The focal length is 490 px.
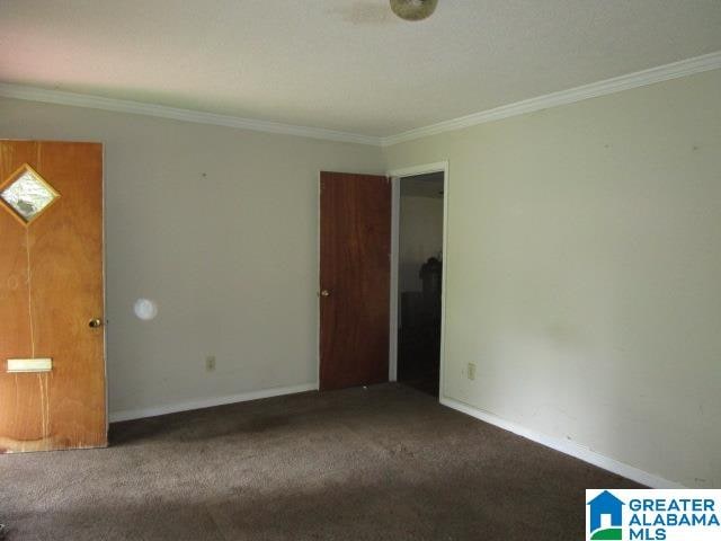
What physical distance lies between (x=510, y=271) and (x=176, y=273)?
8.36 ft

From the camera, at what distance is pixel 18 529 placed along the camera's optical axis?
231 centimetres

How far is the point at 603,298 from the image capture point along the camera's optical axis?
119 inches

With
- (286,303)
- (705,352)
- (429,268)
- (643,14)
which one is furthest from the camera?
(429,268)

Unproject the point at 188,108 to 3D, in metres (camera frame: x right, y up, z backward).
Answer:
(-1.30, 1.22, -3.71)

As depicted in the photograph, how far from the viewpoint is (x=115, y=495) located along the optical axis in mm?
2635

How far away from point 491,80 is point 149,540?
3.04 m

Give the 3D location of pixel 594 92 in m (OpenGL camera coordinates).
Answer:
(1.43, 1.09, -3.01)

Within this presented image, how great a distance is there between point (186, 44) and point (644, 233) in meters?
2.68

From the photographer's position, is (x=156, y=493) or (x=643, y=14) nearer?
(x=643, y=14)

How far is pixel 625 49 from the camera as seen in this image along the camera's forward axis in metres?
2.45

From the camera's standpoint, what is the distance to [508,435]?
139 inches

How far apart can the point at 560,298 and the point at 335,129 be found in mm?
2376

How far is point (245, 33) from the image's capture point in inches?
91.0

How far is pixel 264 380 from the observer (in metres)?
4.28

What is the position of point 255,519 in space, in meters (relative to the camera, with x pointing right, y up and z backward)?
(-0.52, -1.23, -2.44)

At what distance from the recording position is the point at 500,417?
3701mm

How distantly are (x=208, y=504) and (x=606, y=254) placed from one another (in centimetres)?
267

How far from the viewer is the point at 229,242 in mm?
4051

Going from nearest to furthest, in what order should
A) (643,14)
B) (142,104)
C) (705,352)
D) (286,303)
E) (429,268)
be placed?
(643,14) < (705,352) < (142,104) < (286,303) < (429,268)

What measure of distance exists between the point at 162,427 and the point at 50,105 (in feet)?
7.79

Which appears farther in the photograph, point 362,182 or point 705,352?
point 362,182

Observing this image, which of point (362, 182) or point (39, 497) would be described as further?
point (362, 182)
